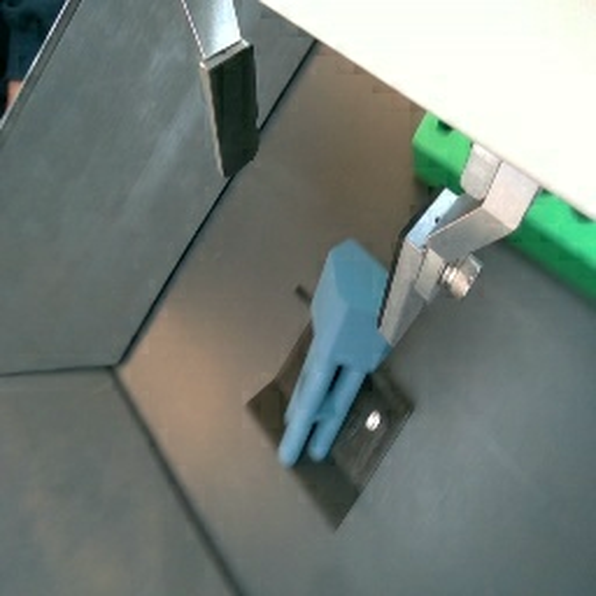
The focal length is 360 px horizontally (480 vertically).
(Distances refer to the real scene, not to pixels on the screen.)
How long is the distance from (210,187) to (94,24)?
6.73 inches

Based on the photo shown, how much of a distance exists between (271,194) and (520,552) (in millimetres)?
352

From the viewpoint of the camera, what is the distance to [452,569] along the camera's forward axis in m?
0.310

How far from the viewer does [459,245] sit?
4.07 inches

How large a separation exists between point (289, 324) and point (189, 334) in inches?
5.06

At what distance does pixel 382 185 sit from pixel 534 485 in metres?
0.246

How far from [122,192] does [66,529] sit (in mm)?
275

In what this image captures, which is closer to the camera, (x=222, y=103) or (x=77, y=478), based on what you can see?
(x=222, y=103)

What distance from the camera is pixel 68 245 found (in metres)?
0.420

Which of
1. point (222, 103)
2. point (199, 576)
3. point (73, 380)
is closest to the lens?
point (222, 103)

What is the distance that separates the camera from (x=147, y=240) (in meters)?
0.437

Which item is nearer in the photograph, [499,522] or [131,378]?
[499,522]

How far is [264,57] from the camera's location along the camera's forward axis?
16.59 inches

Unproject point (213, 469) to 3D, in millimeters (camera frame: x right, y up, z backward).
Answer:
(-87, -142, -401)

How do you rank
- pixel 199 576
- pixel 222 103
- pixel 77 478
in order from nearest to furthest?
1. pixel 222 103
2. pixel 199 576
3. pixel 77 478

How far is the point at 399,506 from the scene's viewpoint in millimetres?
331

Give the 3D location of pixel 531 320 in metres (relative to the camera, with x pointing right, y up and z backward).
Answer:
(0.211, -0.015, -0.316)

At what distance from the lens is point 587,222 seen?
276 millimetres

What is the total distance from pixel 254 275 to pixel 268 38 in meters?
0.207

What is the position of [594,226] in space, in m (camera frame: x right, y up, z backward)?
(0.227, 0.040, -0.269)

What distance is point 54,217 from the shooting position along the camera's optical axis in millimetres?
410

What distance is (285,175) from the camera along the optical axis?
0.424 m
